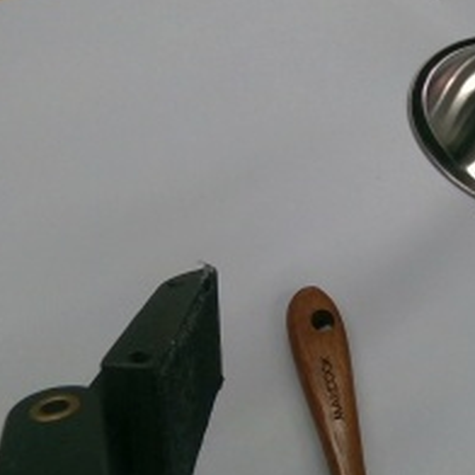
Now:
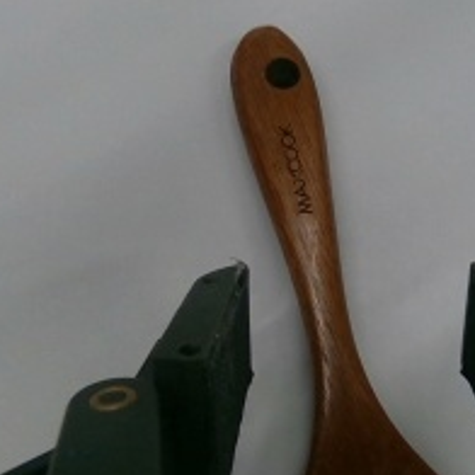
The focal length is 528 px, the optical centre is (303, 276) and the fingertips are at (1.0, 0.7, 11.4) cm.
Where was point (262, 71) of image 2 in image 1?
[309, 318]
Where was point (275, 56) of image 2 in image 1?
[317, 308]
